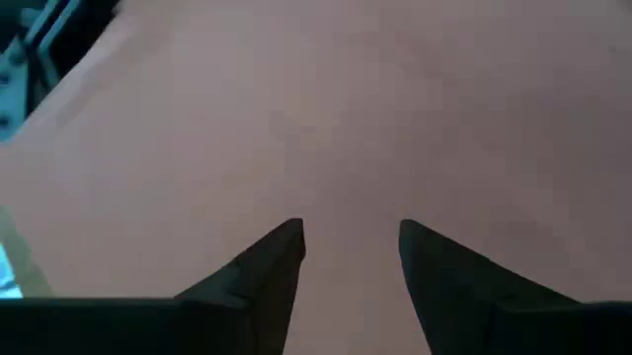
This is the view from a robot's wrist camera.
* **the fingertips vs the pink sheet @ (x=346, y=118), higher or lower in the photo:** lower
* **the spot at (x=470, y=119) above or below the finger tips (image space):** above
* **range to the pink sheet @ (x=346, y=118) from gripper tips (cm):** 5.7
